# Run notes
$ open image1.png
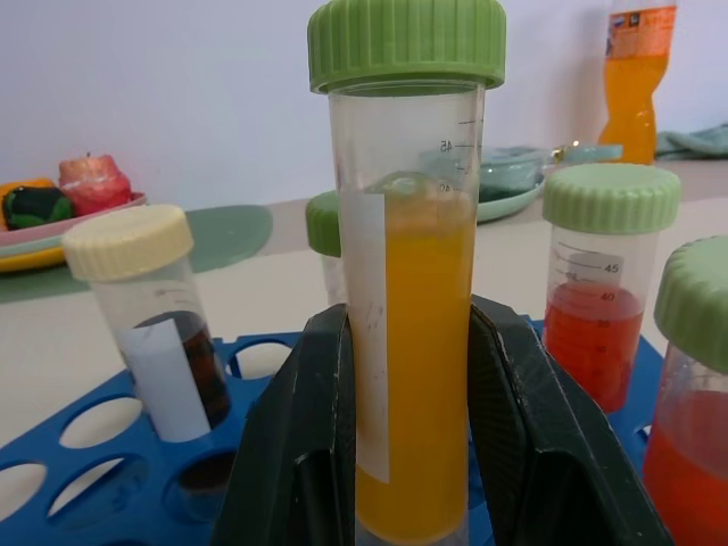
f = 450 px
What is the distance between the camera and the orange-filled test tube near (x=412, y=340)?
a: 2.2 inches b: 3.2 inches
b
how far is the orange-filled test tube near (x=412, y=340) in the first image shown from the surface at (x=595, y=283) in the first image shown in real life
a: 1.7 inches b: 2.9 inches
b
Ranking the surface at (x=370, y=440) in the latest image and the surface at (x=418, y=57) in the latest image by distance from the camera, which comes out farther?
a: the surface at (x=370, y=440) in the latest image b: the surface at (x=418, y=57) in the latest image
a
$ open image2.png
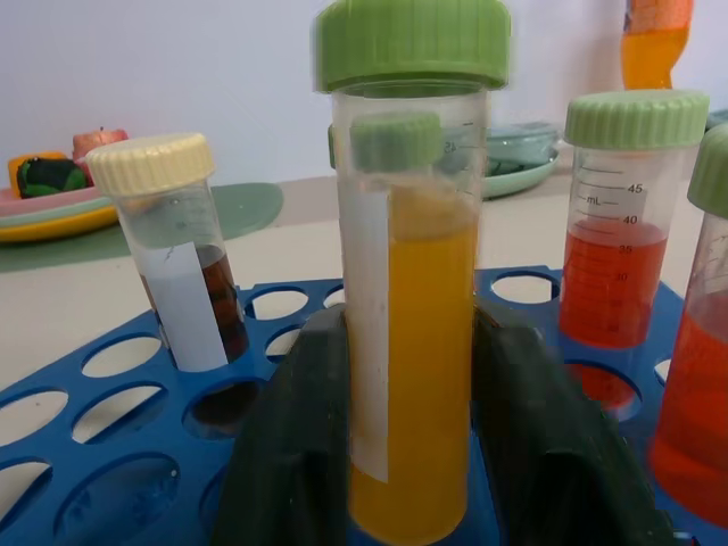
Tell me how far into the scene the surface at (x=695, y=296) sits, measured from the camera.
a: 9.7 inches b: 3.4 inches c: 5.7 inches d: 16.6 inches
b
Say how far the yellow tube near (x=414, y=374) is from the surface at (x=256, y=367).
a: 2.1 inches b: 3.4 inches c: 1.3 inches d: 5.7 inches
b
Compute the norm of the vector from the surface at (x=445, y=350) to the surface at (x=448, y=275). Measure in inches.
0.6 inches
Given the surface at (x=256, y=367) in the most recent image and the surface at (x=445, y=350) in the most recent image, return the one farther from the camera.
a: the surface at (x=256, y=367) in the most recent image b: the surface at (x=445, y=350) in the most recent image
a
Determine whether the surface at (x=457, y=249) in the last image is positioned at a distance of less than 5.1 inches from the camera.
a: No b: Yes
b
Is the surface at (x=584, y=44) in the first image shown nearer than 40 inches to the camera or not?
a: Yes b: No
a
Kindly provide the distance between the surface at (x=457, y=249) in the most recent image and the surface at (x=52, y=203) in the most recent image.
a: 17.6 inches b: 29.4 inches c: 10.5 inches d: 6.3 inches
a
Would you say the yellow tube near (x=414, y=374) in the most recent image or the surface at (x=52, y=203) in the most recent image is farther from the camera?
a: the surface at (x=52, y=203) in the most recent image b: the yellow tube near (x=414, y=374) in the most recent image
a
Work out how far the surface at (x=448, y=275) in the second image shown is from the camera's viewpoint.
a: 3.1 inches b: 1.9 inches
a
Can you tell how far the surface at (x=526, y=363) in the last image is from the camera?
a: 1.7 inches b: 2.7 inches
b
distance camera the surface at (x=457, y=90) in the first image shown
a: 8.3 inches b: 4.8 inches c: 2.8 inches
c
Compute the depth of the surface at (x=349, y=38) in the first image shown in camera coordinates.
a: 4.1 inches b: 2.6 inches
b
